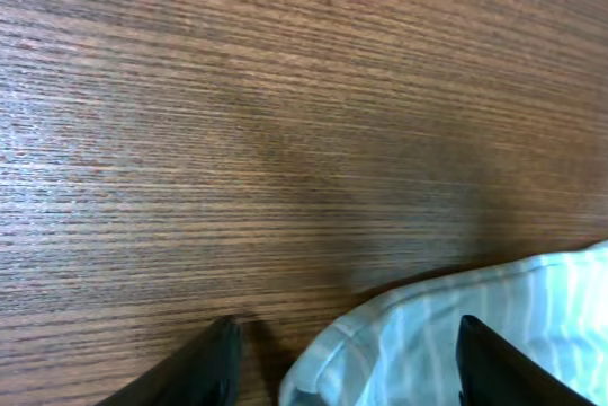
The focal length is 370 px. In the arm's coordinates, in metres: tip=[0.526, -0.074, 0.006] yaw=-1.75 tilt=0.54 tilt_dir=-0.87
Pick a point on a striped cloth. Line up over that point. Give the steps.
Striped cloth: at (600, 309)
Where the gripper would land: (329, 312)
Gap right in the picture ≈ 0.121 m
Gap up in the picture ≈ -0.014 m
Picture right, in the arm's axes = (cos(yaw), sin(yaw)) = (cos(-1.75), sin(-1.75)) = (-0.178, -0.984)
Picture up, in the arm's axes = (-sin(yaw), cos(yaw)) = (0.984, -0.178)
Move = gap right × picture right + gap up × picture up = 0.121 × (-0.178, -0.984) + (-0.014) × (0.984, -0.178) = (-0.035, -0.117) m
New position = tip + move = (0.526, -0.074) + (-0.035, -0.117) = (0.491, -0.191) m
Length of the move = √((-0.035)² + (-0.117)²) = 0.122 m
Lined up to begin with (within 0.02 m)? 0.122 ≥ 0.02, so no
